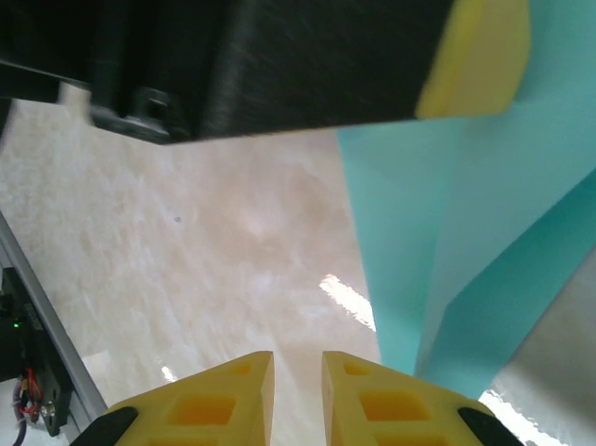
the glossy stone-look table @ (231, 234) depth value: 16.9 centimetres
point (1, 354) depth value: 34.1 centimetres
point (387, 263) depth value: 12.1 centimetres
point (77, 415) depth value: 31.4 centimetres
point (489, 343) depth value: 10.2 centimetres
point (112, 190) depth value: 24.4 centimetres
